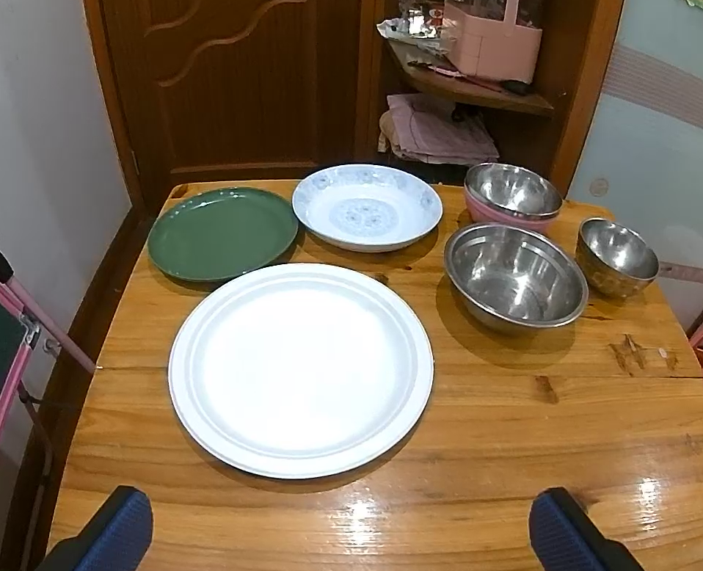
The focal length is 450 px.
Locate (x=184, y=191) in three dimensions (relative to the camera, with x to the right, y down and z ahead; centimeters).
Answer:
(-23.0, -13.8, 59.4)

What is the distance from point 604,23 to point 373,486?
2.759 feet

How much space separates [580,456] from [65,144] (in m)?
1.395

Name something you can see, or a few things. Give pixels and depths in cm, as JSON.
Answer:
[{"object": "large steel bowl", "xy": [516, 277], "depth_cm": 46.9}, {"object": "wooden table", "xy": [374, 569], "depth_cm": 26.3}, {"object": "pink basket", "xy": [494, 36], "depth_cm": 82.0}, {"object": "green plate", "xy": [221, 232], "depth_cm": 51.3}, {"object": "blue-patterned white plate", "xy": [368, 217], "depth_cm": 54.1}, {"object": "small steel bowl", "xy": [616, 256], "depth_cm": 48.2}]

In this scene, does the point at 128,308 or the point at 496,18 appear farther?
the point at 496,18

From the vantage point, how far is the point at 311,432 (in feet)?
1.110

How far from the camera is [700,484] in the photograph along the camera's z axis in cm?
30.4

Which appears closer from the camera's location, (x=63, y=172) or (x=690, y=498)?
(x=690, y=498)

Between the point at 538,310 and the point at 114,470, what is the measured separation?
1.400 ft

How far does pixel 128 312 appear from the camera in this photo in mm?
429

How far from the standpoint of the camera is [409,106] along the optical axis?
1.243m

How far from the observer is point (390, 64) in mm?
1302

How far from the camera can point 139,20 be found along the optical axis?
1.140m

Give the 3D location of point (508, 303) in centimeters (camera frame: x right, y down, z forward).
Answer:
(16.4, 1.5, 45.4)

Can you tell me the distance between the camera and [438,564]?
0.875 ft

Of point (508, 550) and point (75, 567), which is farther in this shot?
point (508, 550)

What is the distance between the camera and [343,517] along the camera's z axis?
29.1 centimetres

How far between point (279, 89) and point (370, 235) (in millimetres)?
1067
